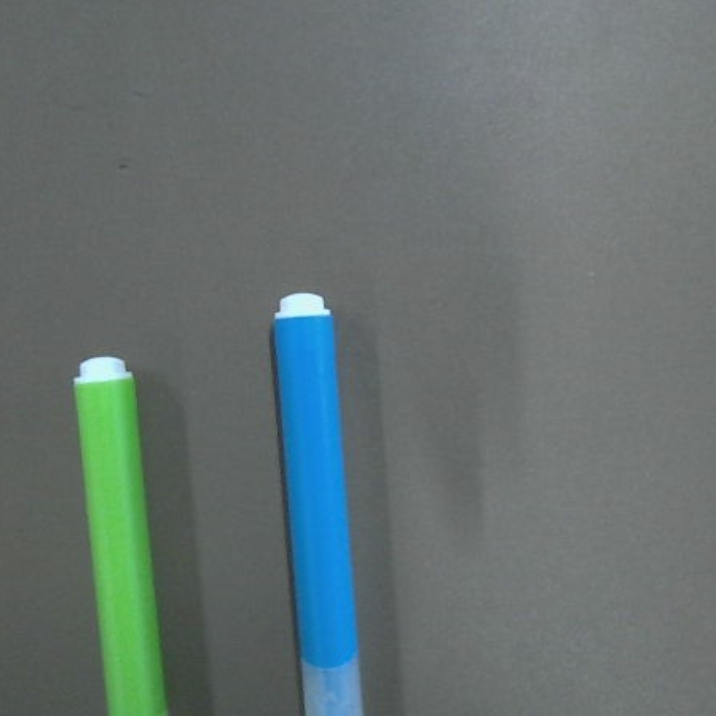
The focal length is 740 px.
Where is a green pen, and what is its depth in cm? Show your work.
Position in the image: (104, 385)
Endpoints: (91, 540), (146, 534)
Size in the image = √((146 - 91)² + (540 - 534)²) = 55 px
Real size ≈ 1.5 cm
Depth = focal length × real size / size in the image = 740 × 1.5 / 55 = 20.2 cm
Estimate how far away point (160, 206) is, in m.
0.214
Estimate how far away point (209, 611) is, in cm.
21.2
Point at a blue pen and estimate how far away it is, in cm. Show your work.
Position in the image: (303, 329)
Endpoints: (288, 507), (344, 503)
Size in the image = √((344 - 288)² + (507 - 503)²) = 56 px
Real size ≈ 1.5 cm
Depth = focal length × real size / size in the image = 740 × 1.5 / 56 = 19.8 cm
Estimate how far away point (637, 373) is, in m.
0.210
